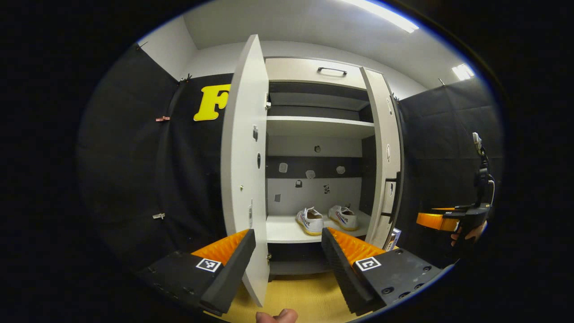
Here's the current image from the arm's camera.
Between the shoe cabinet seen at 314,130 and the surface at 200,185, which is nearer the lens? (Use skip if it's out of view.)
The shoe cabinet seen at 314,130.

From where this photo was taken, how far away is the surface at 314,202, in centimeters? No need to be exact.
Roughly 70 cm.

